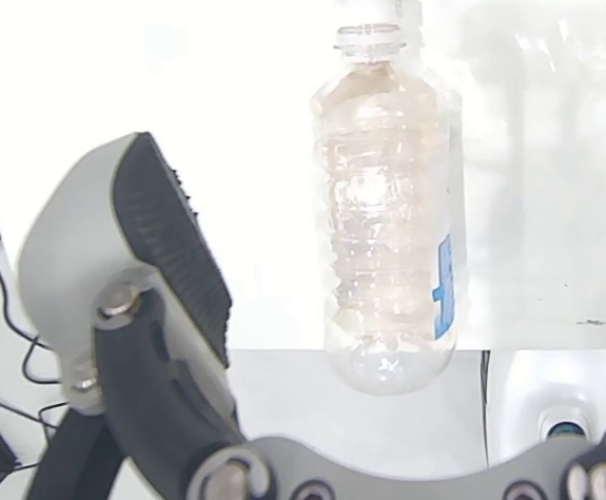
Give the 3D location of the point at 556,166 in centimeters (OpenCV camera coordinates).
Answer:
(12.8, -4.0, 23.5)

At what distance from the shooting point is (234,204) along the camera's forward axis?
0.29 meters

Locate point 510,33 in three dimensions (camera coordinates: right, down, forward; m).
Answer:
(0.097, -0.102, 0.214)

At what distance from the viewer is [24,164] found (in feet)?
1.05

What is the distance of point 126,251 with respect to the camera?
0.329 ft

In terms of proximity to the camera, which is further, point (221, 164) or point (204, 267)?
point (221, 164)

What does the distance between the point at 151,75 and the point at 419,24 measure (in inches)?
5.68

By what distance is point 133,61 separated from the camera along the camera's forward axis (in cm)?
27.5

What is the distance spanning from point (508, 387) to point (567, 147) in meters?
0.52

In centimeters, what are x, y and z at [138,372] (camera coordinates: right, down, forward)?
(-2.3, 1.7, 8.3)

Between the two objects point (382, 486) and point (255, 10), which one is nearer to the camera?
point (382, 486)

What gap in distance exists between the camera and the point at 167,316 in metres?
0.09

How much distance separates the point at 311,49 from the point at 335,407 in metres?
1.01

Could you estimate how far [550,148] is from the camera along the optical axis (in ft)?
0.76

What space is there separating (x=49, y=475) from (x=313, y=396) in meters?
1.11

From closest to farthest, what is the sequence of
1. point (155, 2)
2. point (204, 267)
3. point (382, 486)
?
point (382, 486) → point (204, 267) → point (155, 2)

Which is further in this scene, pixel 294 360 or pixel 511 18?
pixel 294 360

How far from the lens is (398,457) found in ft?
3.82

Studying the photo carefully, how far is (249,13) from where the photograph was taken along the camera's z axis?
24.6 centimetres

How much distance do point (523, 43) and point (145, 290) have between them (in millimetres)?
205

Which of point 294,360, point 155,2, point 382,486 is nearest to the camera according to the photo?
point 382,486

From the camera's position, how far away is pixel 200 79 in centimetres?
26.9

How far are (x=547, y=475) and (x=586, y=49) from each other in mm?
216
